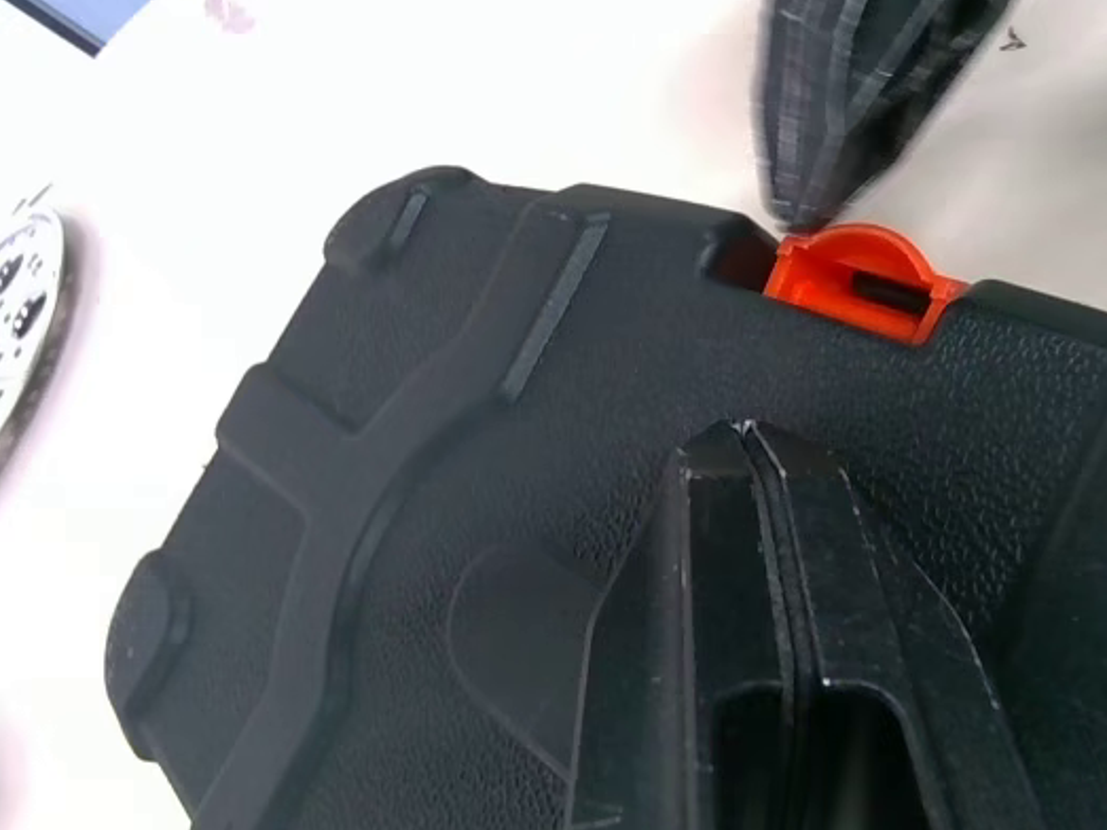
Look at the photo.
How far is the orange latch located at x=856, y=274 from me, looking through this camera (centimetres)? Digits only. 12.2
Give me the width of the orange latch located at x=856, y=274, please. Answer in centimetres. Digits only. 1.4
